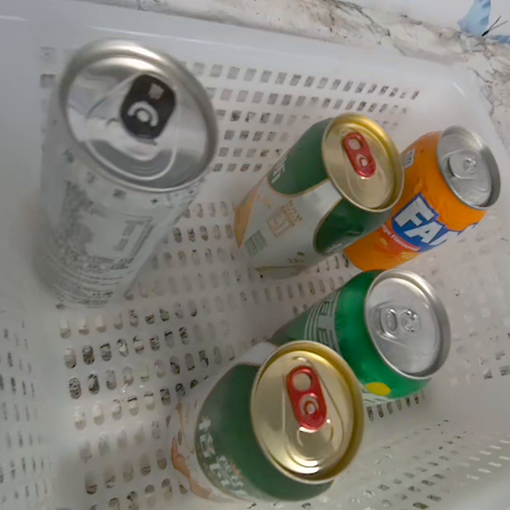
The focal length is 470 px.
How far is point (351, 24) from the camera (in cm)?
47.4
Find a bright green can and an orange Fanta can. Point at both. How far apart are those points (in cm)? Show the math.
Bright green can: pixel (380, 318), depth ≈ 22.7 cm
Orange Fanta can: pixel (449, 193), depth ≈ 28.1 cm
Gap across the image ≈ 8.4 cm
Depth gap = 28.1 − 22.7 = 5.4 cm
Straight-line distance = √(gap across the image² + depth gap²) = √(8.4² + 5.4²) = 10.0 cm
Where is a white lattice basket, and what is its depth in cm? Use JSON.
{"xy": [46, 390], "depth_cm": 24.5}
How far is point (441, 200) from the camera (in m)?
0.28
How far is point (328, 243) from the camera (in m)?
0.27
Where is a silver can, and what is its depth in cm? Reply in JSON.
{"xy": [129, 121], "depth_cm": 15.5}
